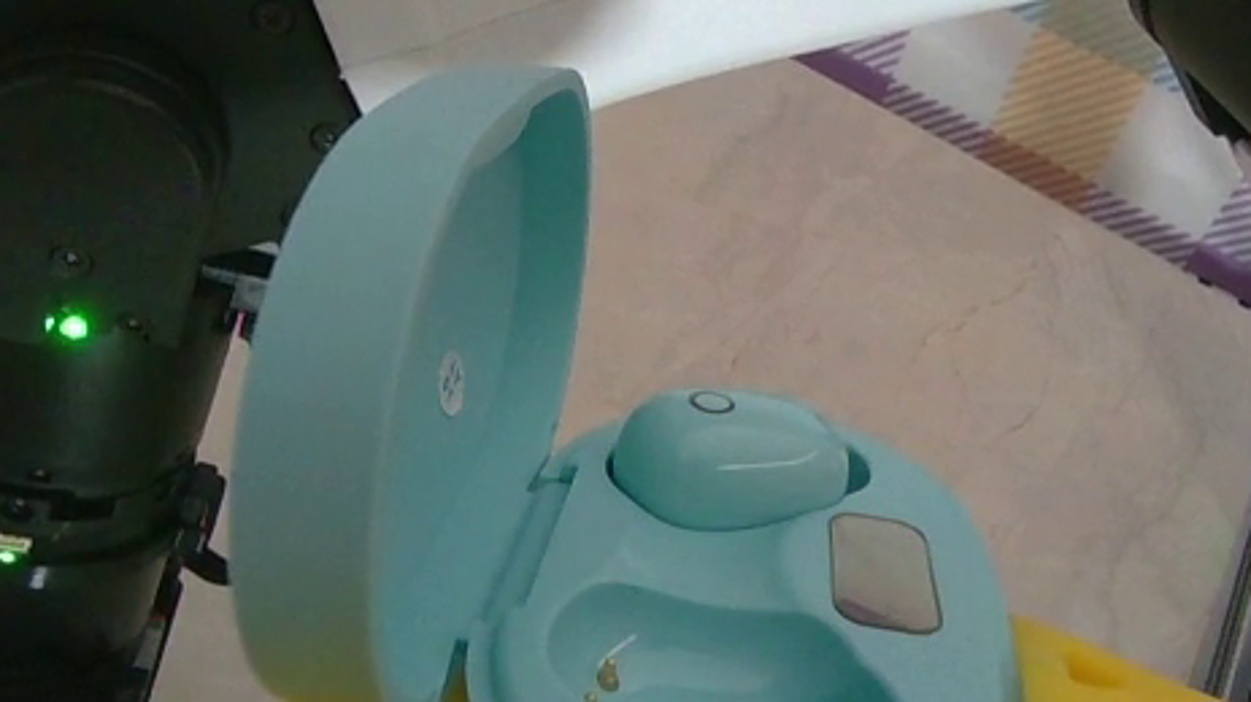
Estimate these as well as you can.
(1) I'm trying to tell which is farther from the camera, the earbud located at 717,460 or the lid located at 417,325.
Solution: From the camera's viewpoint, the farther of the earbud located at 717,460 and the lid located at 417,325 is the earbud.
